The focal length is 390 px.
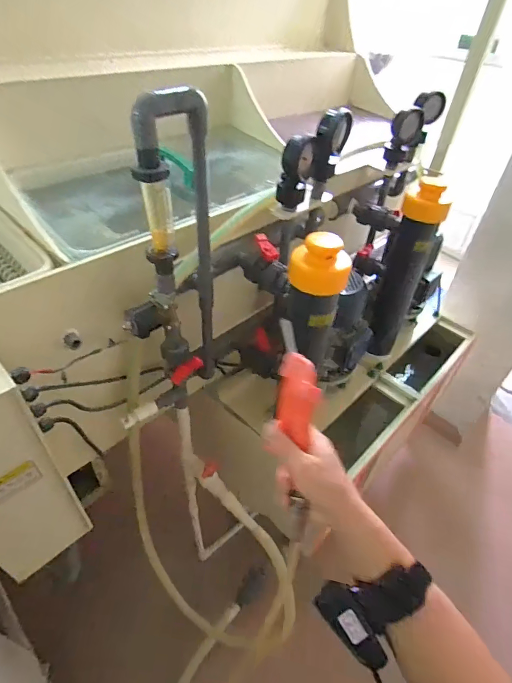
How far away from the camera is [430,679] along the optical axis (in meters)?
0.341

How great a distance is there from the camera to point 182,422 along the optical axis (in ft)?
2.822

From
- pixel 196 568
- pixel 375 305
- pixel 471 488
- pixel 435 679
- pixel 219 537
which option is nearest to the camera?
pixel 435 679

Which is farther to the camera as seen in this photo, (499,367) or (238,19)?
(499,367)

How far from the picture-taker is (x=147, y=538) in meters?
1.026

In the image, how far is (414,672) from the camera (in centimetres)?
35.1

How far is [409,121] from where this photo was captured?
903mm

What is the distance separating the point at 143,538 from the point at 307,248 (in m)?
0.866

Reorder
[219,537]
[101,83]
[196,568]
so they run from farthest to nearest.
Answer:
[196,568], [219,537], [101,83]

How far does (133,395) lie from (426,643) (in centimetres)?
59.8

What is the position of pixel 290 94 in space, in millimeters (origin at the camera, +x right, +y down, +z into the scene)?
(123, -882, 1379)

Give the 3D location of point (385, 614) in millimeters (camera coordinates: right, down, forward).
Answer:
(118, 250, 354)

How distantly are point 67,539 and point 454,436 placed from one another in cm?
160.4

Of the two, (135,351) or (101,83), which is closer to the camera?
(135,351)

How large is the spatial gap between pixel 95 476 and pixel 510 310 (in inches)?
56.26

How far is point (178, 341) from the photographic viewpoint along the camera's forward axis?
0.712 meters

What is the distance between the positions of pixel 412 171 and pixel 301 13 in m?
0.642

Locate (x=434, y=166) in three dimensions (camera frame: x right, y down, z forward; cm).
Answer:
(54.0, -53.1, 117.0)

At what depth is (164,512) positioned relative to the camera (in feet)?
4.705

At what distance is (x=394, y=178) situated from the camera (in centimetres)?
104.4

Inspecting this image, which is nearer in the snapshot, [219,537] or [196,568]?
[219,537]

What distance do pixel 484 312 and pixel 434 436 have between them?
634 mm

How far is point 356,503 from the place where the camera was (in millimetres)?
375
